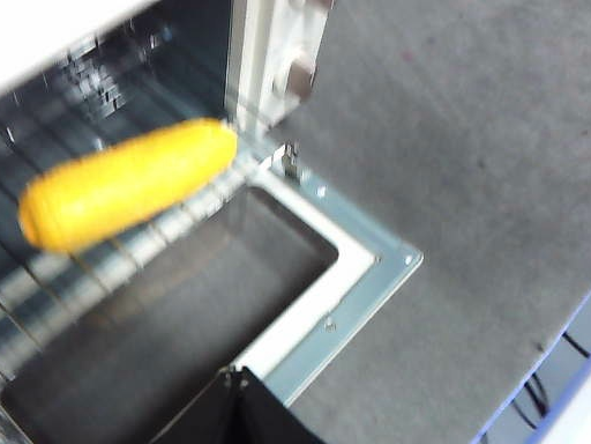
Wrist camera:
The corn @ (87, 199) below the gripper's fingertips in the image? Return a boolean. False.
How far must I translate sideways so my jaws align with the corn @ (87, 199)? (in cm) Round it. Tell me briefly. Around 8cm to the left.
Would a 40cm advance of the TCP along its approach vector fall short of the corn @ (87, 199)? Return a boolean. False
